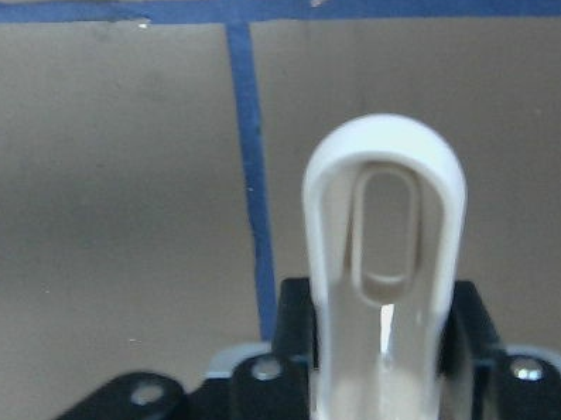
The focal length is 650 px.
Going straight from the surface at (469, 143) to the surface at (321, 95) covers 0.062 metres.
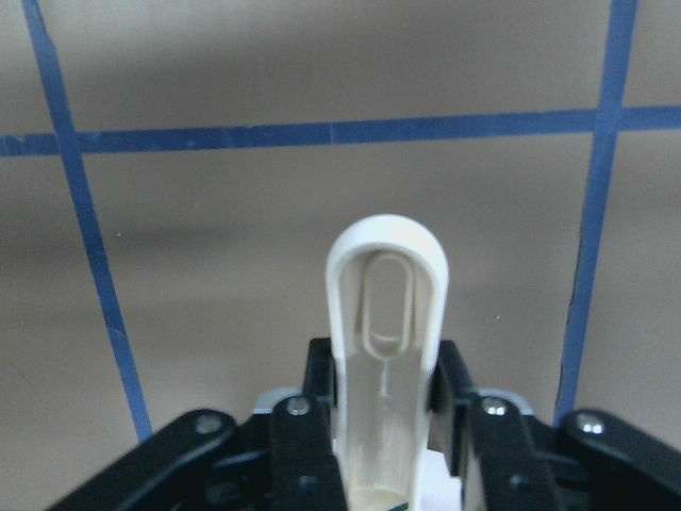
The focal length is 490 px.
Going straight from the surface at (105, 197) to the surface at (25, 63) covers 0.066 metres.
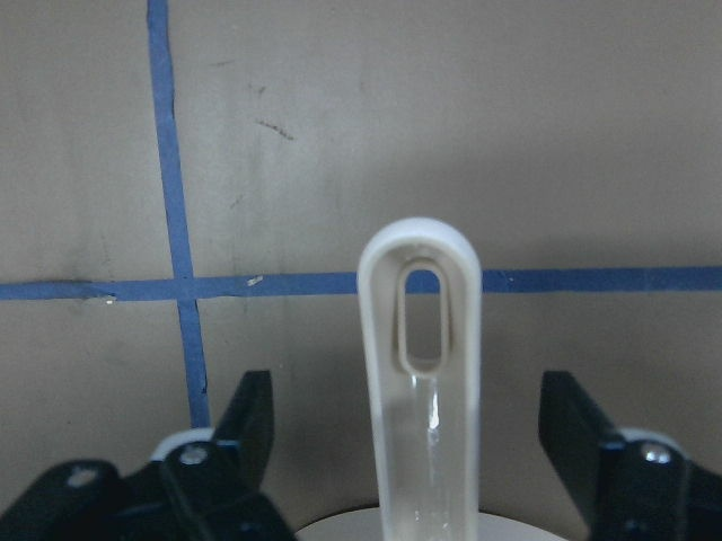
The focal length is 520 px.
Going straight from the surface at (283, 370) to the surface at (213, 275) covers 0.054 metres.
